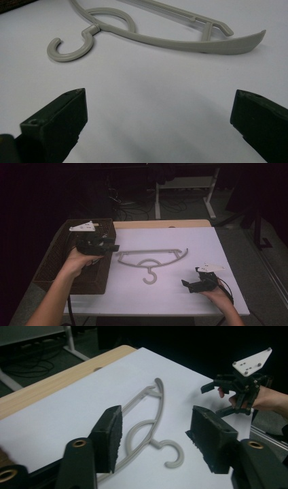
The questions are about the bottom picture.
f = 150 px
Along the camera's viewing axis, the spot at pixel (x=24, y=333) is 1.45 m out.
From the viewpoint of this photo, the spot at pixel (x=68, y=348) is 1.85 m away.
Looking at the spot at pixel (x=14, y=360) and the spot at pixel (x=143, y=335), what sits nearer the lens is the spot at pixel (x=143, y=335).
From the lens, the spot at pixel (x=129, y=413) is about 0.40 m away.
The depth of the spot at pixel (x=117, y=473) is 0.29 m.
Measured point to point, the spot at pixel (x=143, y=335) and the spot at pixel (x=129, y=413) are 0.74 m apart.
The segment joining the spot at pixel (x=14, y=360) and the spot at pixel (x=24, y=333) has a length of 0.35 m.
